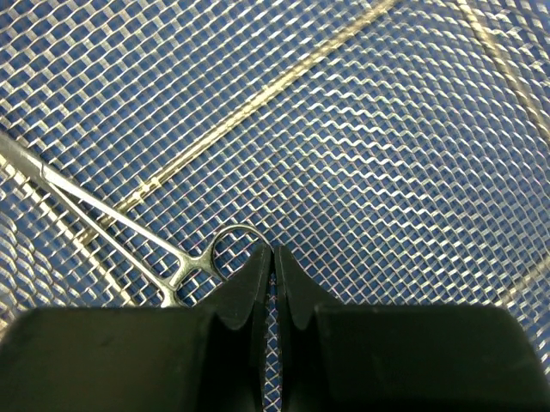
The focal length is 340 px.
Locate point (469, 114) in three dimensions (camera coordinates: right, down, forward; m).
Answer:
(0.096, -0.044, 0.163)

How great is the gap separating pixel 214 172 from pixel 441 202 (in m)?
0.110

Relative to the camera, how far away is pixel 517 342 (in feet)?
0.101

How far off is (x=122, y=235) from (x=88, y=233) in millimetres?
14

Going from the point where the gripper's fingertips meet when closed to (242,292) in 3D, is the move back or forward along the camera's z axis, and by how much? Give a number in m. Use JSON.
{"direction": "back", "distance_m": 0.059}

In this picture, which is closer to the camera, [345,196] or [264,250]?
[264,250]

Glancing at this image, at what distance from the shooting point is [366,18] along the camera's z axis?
155mm

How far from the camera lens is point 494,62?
163 mm

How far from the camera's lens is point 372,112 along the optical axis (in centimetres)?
15.7

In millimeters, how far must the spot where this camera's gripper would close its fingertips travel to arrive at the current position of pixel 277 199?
22

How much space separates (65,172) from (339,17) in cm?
13.9

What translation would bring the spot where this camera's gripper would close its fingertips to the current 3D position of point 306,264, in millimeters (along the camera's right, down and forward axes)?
(18, 9, 9)

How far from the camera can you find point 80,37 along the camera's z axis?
0.462 ft

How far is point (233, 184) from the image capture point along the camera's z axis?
0.151 m

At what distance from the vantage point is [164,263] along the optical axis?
0.488 feet

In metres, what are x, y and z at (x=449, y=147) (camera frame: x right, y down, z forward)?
(0.086, -0.028, 0.163)

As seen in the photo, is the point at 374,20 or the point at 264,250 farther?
the point at 374,20

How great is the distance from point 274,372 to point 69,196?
0.122 m

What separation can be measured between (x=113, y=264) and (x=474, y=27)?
0.201 metres

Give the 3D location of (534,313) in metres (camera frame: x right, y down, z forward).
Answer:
(0.135, 0.056, 0.172)

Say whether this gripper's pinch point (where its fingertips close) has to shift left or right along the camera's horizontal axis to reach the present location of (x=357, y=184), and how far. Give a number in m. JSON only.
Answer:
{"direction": "right", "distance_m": 0.043}

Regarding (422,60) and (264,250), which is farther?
(422,60)

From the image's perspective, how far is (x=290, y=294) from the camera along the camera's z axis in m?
0.087

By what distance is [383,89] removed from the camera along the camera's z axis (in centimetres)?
15.8
